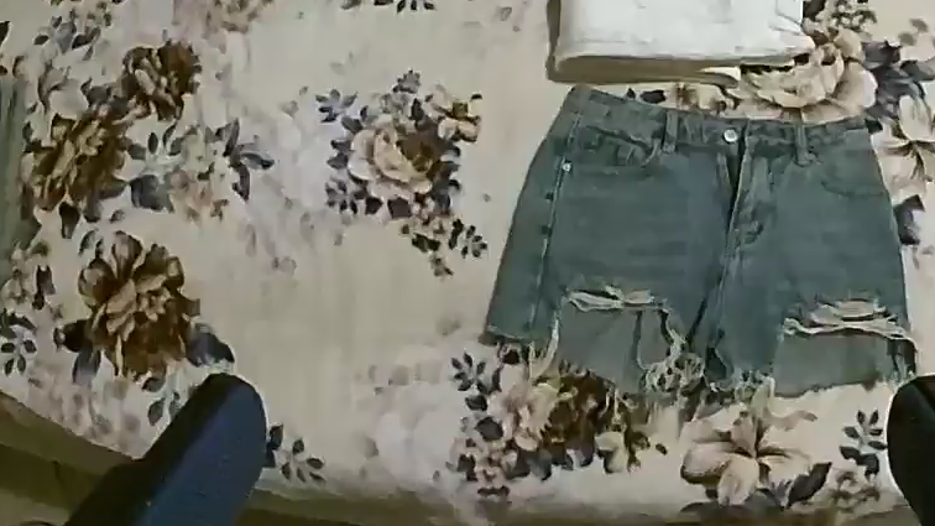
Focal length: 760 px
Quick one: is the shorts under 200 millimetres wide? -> nope
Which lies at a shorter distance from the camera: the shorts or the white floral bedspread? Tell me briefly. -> It looks like the shorts is nearer.
